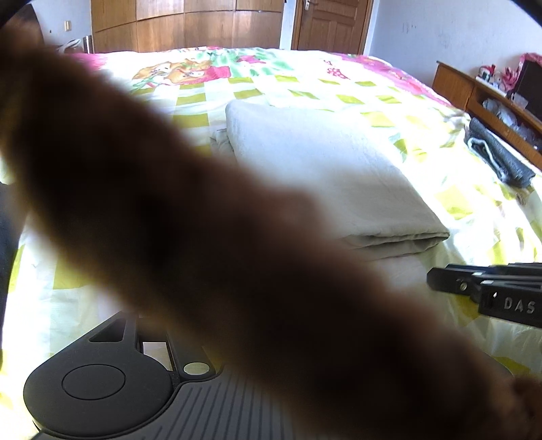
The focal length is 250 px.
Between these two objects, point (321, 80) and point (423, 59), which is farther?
point (423, 59)

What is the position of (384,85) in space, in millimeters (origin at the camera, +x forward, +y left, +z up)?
(577, -321, 424)

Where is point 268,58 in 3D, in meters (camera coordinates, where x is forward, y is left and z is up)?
(0.712, 0.010, 0.603)

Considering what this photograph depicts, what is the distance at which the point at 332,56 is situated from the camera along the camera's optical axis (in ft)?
2.835

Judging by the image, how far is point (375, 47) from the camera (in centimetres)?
218.7

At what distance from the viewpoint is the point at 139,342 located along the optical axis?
0.233ft

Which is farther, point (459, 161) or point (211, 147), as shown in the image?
point (459, 161)

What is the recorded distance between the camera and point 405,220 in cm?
19.6

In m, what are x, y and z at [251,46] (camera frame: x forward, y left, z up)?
(1.749, 0.173, 1.630)

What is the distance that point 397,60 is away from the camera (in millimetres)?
1932

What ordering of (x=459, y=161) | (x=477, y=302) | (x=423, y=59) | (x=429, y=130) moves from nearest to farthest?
(x=477, y=302) < (x=459, y=161) < (x=429, y=130) < (x=423, y=59)

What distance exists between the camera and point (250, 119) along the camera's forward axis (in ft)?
0.796

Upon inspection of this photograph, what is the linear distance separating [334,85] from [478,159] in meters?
0.378

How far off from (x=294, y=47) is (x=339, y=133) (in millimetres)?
2730

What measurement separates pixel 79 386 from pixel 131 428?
0.81 inches

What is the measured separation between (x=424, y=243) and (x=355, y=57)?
1316mm

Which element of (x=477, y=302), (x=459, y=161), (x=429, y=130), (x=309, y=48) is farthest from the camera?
(x=309, y=48)

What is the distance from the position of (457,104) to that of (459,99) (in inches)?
1.63

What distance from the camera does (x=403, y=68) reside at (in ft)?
6.231

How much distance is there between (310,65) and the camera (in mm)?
662

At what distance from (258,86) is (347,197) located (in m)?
0.398

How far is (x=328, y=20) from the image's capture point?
1.984m

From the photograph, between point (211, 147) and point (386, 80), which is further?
point (386, 80)
